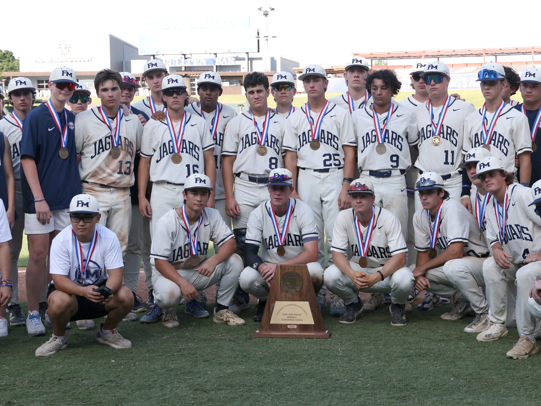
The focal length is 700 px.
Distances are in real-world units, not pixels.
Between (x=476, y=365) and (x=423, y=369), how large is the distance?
39 centimetres

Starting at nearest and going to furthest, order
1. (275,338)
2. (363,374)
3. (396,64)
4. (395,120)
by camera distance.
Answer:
(363,374) < (275,338) < (395,120) < (396,64)

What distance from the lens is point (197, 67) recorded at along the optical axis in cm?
6712

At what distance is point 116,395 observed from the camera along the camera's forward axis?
4.41 meters

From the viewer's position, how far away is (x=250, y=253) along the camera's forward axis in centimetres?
651

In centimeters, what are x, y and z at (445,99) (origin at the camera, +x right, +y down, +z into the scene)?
(173, -103, 697)

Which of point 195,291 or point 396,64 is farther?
point 396,64

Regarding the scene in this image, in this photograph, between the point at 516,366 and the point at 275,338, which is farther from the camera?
the point at 275,338

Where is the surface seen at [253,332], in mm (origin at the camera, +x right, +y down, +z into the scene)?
(-139, 1090, 5930)

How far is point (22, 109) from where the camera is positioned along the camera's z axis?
688cm

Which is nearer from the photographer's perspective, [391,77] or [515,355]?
[515,355]

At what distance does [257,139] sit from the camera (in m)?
6.96

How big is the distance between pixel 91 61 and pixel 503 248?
244ft

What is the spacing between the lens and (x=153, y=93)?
304 inches

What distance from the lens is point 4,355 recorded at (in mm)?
5353

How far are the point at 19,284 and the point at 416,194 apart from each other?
4706mm

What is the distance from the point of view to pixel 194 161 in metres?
6.79

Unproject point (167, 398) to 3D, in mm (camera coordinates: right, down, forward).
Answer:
(-634, 1202, 4335)

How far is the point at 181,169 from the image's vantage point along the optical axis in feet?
22.0

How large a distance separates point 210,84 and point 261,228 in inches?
62.0

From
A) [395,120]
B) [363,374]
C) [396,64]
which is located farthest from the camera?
[396,64]

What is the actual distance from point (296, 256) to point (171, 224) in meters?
1.21

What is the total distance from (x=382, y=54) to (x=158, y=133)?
64.1 meters
